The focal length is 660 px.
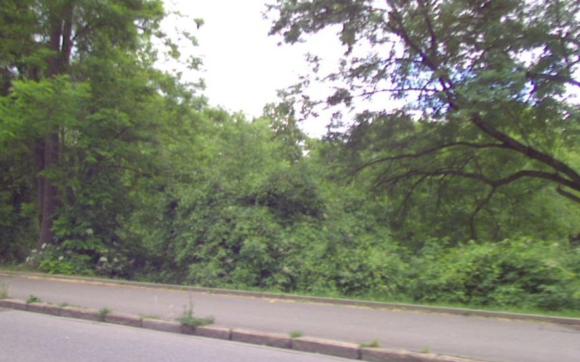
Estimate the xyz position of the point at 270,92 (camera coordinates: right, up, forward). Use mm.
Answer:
(-699, 2967, 23015)

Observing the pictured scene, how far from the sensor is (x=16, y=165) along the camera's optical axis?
697 inches

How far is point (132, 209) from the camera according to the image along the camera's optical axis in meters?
16.9

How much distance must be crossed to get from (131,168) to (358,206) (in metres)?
7.77

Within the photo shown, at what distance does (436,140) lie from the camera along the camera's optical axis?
21578 millimetres

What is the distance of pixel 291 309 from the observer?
9810 millimetres

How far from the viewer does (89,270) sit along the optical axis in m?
15.4

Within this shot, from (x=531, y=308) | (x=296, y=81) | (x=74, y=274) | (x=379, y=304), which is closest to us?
(x=531, y=308)

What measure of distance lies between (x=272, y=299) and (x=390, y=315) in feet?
8.00

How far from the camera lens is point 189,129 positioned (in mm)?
16267

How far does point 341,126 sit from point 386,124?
183cm

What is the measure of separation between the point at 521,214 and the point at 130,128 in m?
14.2

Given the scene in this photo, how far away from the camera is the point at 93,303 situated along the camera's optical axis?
1066cm

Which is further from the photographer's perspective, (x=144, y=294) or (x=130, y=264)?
(x=130, y=264)

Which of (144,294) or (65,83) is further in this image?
(65,83)

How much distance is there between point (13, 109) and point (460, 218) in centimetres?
1531

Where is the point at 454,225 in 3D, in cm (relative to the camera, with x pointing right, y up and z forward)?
(579, -156, 2441)

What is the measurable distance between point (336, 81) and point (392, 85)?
7.52ft

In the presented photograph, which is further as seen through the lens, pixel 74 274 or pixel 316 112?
pixel 316 112

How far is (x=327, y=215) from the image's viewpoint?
446 inches

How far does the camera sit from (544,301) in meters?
10.0

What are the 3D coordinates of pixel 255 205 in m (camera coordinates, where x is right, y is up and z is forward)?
(-0.75, -0.49, 13.99)

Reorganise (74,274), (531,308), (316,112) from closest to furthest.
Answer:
1. (531,308)
2. (74,274)
3. (316,112)
